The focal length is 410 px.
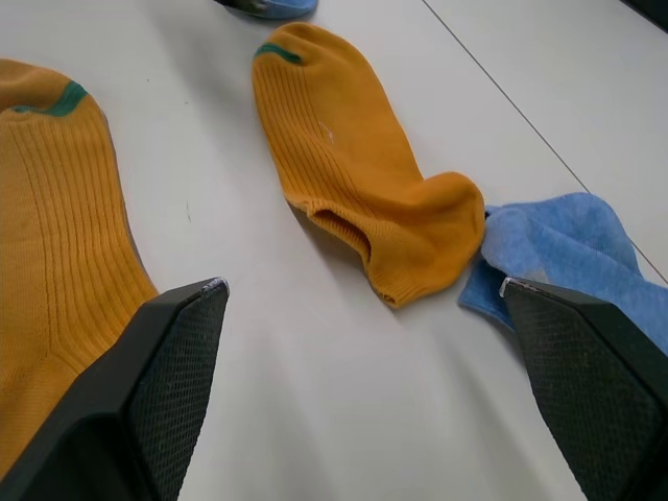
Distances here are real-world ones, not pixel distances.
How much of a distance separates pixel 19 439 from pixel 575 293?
0.569ft

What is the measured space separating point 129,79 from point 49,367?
16.4 centimetres

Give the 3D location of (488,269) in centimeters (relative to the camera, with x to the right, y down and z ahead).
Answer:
(7.4, 1.0, 19.4)

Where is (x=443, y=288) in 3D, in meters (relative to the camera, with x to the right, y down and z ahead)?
(0.052, 0.019, 0.193)

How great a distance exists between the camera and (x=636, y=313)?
186 millimetres

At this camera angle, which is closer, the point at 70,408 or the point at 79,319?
the point at 70,408

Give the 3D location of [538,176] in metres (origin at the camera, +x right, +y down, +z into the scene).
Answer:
(0.121, -0.043, 0.239)

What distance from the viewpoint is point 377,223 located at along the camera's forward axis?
19.7 centimetres

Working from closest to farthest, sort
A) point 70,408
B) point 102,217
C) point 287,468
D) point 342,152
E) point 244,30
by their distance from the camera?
point 70,408 → point 287,468 → point 102,217 → point 342,152 → point 244,30

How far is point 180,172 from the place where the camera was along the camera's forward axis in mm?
206

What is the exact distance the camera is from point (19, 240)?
173 millimetres

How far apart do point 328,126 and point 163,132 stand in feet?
0.292

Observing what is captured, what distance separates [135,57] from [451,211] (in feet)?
0.669

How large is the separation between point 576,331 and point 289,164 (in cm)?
16.7

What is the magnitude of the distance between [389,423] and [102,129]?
0.194 meters

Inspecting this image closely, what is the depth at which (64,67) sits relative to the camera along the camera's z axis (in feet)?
0.749

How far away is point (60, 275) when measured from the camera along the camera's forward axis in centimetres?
16.7

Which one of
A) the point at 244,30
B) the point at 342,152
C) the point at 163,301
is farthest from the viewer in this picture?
the point at 244,30

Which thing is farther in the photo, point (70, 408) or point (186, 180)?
point (186, 180)

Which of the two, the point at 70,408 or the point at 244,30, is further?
the point at 244,30

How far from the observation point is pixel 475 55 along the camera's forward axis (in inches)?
11.48

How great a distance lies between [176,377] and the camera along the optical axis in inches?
2.79

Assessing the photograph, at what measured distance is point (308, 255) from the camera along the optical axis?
0.192 meters
